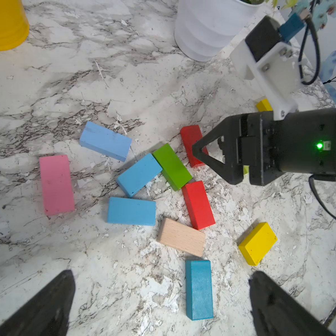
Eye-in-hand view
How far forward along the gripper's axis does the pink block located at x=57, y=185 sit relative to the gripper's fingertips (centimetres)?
11.5
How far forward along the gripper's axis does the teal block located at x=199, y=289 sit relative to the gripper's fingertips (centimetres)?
8.2
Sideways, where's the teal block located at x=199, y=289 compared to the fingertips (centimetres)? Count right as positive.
4.7
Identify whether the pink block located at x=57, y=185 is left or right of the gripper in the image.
left
